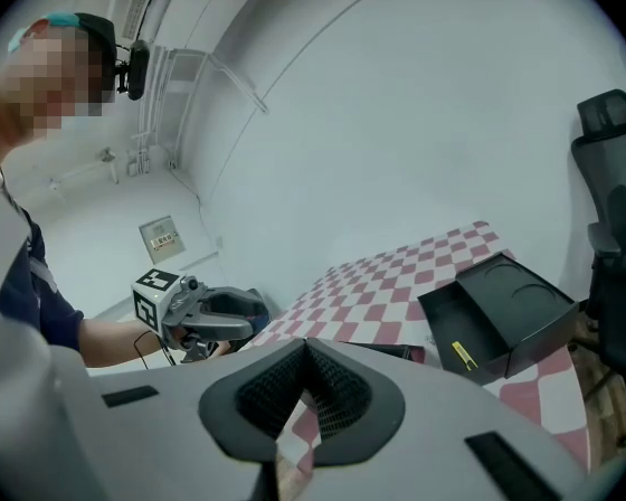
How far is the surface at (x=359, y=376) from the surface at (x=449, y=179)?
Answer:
0.95 meters
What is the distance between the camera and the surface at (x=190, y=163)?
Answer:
1.90 meters
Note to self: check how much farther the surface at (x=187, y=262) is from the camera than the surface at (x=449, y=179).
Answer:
1.25 meters
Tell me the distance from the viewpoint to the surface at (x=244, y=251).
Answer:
1.88 meters
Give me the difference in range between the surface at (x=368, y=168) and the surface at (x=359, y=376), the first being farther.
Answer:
0.78 meters
